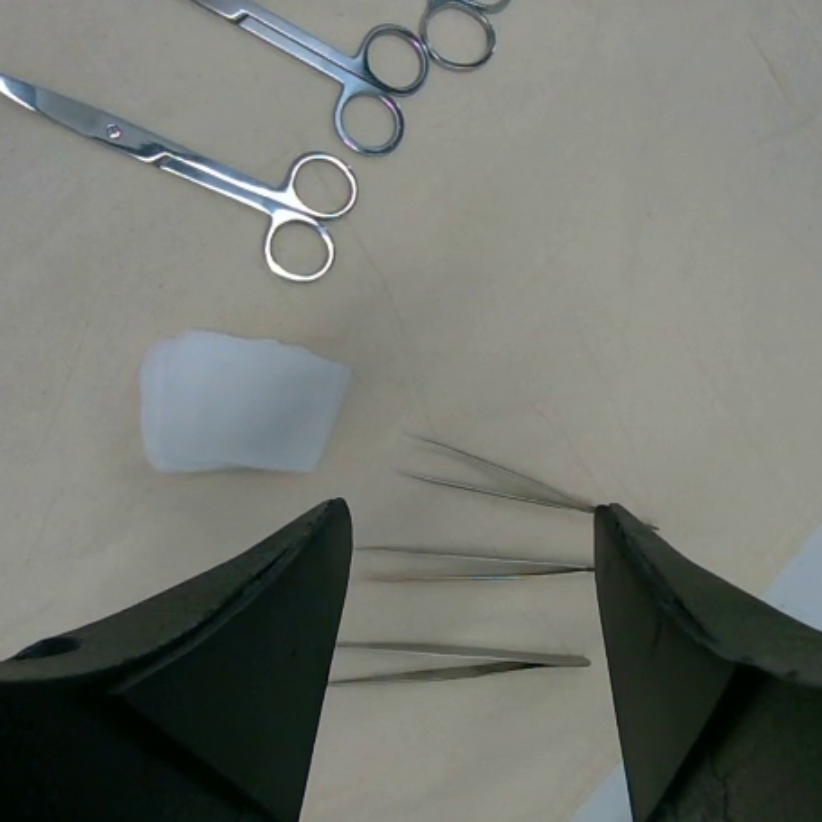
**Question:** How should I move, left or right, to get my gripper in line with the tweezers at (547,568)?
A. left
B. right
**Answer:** B.

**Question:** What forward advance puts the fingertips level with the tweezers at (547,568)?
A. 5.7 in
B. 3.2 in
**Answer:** B.

